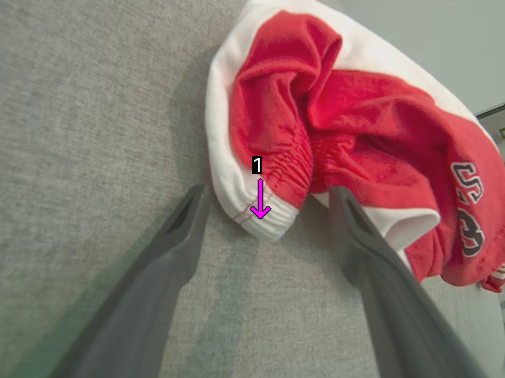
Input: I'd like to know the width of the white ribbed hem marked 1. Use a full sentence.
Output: Width-wise, the white ribbed hem marked 1 comes in at 0.6 in.
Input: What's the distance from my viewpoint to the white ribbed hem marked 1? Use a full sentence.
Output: The camera's distance to the white ribbed hem marked 1 comes out to 3.9 in.
